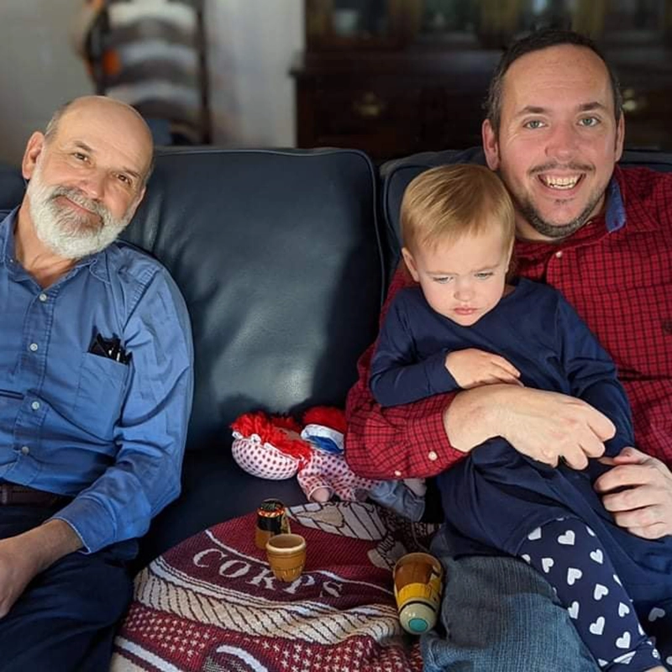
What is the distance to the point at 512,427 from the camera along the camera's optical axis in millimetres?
1357

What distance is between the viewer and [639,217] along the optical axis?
1.60m

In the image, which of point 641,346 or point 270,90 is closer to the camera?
point 641,346

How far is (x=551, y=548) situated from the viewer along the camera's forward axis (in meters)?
1.25

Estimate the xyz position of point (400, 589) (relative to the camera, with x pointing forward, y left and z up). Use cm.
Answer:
(133, -10, -38)

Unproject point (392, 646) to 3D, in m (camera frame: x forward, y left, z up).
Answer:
(1.26, -0.08, -0.44)

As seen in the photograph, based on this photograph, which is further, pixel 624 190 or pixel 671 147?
pixel 671 147

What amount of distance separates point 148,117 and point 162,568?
3.01m

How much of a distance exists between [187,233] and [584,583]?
102 centimetres

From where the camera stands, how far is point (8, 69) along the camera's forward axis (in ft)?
14.5

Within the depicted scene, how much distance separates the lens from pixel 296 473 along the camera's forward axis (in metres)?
1.71

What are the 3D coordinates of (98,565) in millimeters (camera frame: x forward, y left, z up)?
(1394, 374, -362)

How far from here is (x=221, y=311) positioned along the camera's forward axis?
5.85 feet

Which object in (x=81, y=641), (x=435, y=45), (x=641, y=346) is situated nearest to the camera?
(x=81, y=641)

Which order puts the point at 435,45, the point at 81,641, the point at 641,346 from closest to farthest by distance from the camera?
1. the point at 81,641
2. the point at 641,346
3. the point at 435,45

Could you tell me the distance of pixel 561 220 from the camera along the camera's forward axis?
1569 mm

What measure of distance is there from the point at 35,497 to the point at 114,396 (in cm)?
22

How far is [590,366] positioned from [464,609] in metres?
0.46

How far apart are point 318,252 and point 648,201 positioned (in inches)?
24.9

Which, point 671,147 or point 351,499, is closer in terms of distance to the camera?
point 351,499

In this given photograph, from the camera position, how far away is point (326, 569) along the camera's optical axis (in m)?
1.42

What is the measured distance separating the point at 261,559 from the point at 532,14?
10.4ft

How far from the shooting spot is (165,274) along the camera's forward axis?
1.67 meters
